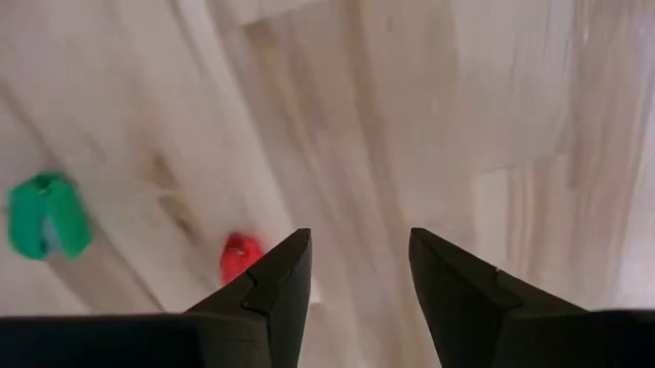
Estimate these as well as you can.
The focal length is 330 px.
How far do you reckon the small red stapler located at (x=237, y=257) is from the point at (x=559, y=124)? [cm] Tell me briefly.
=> About 15.9 centimetres.
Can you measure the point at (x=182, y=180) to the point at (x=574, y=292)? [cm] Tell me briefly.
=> roughly 22.2 centimetres
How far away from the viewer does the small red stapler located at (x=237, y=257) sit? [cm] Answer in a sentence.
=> The camera is 15.9 centimetres from the small red stapler located at (x=237, y=257).
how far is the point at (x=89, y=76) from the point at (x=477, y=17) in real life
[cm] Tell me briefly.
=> 15.5 centimetres or so.
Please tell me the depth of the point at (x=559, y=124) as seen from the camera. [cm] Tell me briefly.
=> Somewhere near 14.4 centimetres.
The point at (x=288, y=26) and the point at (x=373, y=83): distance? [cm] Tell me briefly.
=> Just about 4.0 centimetres.
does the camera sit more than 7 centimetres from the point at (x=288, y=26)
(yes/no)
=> Yes
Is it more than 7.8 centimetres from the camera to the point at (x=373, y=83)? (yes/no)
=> Yes
